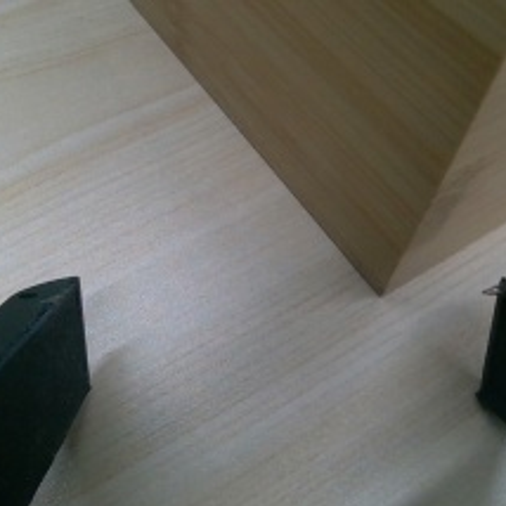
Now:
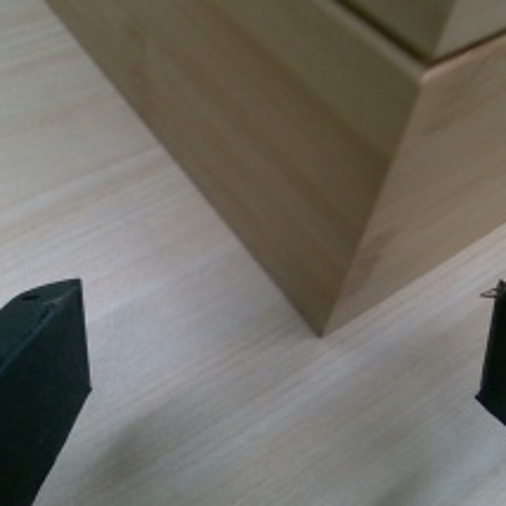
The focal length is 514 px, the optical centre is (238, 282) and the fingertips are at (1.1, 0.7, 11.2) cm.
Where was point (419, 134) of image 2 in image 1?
out of view
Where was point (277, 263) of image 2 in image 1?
[332, 210]
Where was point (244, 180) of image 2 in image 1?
[296, 114]
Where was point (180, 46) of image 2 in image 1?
out of view
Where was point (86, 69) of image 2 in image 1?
[116, 2]
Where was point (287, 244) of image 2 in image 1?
[346, 187]
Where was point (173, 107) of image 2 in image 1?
[213, 35]
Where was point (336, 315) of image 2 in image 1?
[402, 269]
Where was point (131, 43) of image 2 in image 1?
out of view
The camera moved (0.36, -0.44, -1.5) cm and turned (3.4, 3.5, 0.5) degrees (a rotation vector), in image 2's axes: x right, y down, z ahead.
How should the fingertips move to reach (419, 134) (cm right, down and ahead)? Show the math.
Same point in image 1: out of view, so can't triangulate
Depth ≈ 7.5 cm
Right of the camera = (x - centre x) × depth / focal length = (419 - 238) × 7.5 / 514 = 2.6 cm
Down from the camera = (y - centre y) × depth / focal length = (134 - 282) × 7.5 / 514 = -2.2 cm
From the fingertips = (right, down, depth) - fingertips = (2.6, -2.2, 7.5) - (1.1, 0.7, 11.2) = (1.5, -2.9, -3.7) cm
Is that point where the fingertips would close? no
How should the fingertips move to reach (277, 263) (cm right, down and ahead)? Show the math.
Same point in image 1: (332, 210)
Lens distortion: small
Corrected for the turn = (332, 210) rotated by (-3.4, -3.5, -0.5) degrees = (299, 241)
Shift in x = 299 - 277 = 22 px
Pixels from centre = 299 - 238 = 61 px
Depth = (focal length × move right - pixels from centre × move ahead) / shift = (514 × 0.36 - 61 × (-1.5)) / 22 = (185.04 - (-91.5)) / 22 = 276.54 / 22 = 12.6 cm
Right of the camera = (x - centre x) × depth / focal length = (277 - 238) × 12.6 / 514 = 1.0 cm
Down from the camera = (y - centre y) × depth / focal length = (263 - 282) × 12.6 / 514 = -0.5 cm
From the fingertips = (right, down, depth) - fingertips = (1.0, -0.5, 12.6) - (1.1, 0.7, 11.2) = (-0.1, -1.2, 1.4) cm
Is that point where the fingertips would close? no
